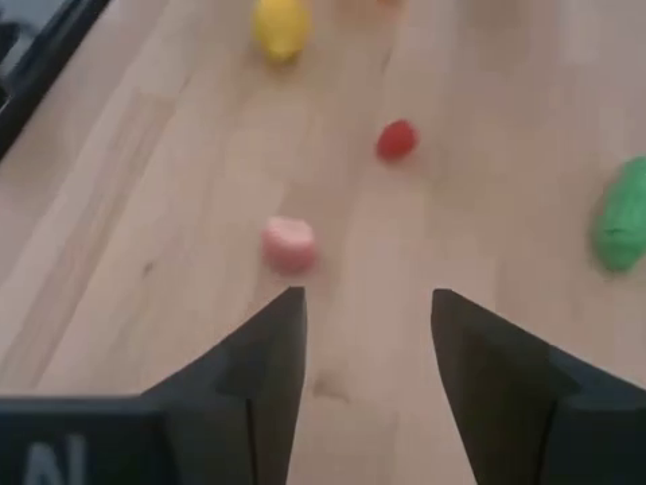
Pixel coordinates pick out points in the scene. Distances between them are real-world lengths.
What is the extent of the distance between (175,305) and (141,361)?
35 millimetres

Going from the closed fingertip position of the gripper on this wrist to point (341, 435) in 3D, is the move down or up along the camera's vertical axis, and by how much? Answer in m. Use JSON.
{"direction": "down", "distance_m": 0.084}

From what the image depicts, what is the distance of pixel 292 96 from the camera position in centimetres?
32.3

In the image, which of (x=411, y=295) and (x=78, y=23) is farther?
(x=78, y=23)

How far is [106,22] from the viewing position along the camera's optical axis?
349mm

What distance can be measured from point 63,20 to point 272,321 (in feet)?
1.24

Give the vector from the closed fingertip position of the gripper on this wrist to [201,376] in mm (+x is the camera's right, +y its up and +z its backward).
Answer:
(-30, -2, 46)

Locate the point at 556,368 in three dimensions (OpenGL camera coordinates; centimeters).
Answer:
(3.5, -1.9, -6.4)

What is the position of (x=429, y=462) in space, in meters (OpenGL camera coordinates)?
(0.056, -0.114, -0.226)

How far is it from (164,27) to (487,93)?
26.0 centimetres

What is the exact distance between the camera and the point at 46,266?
0.26 metres

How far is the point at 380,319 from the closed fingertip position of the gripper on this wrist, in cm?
15.1

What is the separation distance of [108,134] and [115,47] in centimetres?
8.3

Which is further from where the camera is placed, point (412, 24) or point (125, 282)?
point (412, 24)

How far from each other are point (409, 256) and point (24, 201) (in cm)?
24.8

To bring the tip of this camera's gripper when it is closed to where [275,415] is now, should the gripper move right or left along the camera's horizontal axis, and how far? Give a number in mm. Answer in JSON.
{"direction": "left", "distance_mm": 21}

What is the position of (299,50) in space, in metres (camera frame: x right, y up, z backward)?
(-0.018, 0.144, -0.327)

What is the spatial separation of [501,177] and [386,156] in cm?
8.1

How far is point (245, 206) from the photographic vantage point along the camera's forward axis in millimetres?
284

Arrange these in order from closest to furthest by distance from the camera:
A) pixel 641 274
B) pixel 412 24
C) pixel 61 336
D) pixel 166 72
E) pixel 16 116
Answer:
pixel 61 336 < pixel 641 274 < pixel 16 116 < pixel 166 72 < pixel 412 24

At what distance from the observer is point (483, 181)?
0.30 m

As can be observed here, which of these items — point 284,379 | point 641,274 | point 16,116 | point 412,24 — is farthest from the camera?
point 412,24

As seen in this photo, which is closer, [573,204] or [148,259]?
[148,259]

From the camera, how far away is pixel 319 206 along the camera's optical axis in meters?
0.29

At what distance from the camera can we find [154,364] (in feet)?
0.79

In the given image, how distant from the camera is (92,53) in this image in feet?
1.10

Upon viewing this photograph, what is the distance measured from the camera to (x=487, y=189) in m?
0.29
